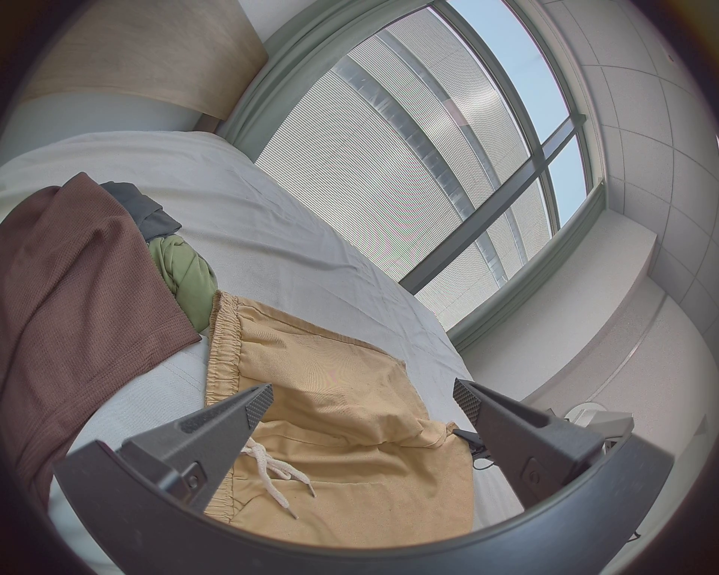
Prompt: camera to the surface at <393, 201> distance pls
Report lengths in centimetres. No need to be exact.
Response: Looks like 117cm.

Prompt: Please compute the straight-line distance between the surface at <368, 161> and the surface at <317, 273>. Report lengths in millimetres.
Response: ~854mm

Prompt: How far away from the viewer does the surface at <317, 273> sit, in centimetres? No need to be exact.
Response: Looks like 52cm.

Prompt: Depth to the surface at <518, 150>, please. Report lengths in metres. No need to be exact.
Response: 1.07m.

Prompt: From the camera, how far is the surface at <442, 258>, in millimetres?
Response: I'd say 1400mm.

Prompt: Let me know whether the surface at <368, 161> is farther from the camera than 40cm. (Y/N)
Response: Y

